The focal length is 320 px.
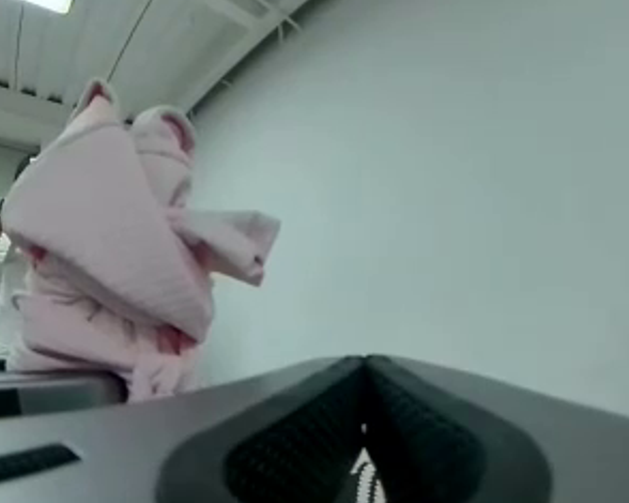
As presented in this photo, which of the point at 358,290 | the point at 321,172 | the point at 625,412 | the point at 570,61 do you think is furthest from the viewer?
the point at 321,172

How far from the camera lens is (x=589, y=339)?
1.947 feet

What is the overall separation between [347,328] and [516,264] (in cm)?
59.7

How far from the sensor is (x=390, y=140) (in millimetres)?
1020

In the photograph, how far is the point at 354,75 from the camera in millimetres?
1157

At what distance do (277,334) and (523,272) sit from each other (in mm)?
995

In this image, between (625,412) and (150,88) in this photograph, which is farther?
(150,88)

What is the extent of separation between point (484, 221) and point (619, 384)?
529mm

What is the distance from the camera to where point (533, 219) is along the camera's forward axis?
2.281 ft

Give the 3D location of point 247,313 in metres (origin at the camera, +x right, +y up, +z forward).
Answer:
(-0.317, -0.294, 1.551)

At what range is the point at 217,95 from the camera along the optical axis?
80.51 inches

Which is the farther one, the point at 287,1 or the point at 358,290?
the point at 287,1

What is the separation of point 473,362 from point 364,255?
47.6 cm

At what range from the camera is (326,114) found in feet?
4.126

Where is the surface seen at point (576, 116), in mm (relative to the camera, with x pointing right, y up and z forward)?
(657, 320, 601)

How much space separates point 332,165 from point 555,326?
36.13 inches

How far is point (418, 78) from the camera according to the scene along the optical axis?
946 mm

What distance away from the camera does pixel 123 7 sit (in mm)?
1397

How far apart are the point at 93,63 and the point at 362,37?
1887mm

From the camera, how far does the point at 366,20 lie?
1.127 metres

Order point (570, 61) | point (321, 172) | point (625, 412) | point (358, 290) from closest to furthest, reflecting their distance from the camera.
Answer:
point (625, 412), point (570, 61), point (358, 290), point (321, 172)

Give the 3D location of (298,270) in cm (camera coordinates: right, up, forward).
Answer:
(-6.5, -7.8, 131.2)

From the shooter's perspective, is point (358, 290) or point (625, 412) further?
point (358, 290)
